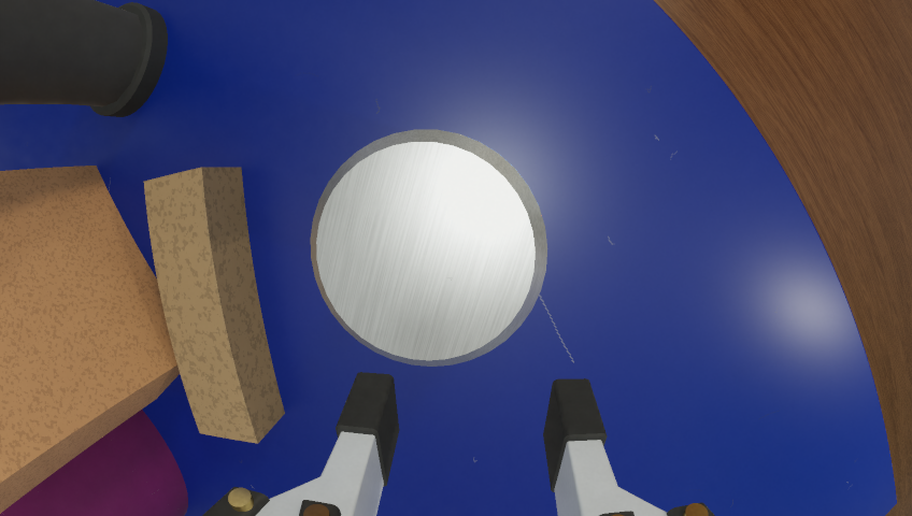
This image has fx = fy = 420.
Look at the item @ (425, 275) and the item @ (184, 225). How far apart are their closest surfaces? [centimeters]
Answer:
Approx. 9.6 centimetres.
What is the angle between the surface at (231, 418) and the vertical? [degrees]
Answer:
Approx. 90°.
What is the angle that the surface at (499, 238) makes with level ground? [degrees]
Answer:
Approx. 0°.
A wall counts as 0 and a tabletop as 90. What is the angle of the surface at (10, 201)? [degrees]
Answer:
Approx. 0°.
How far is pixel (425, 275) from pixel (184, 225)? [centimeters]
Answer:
Approx. 16.8 centimetres.
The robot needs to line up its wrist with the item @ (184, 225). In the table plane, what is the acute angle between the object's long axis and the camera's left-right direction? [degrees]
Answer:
Approx. 85°.
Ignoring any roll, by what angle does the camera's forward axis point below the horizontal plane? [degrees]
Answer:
Approx. 78°.
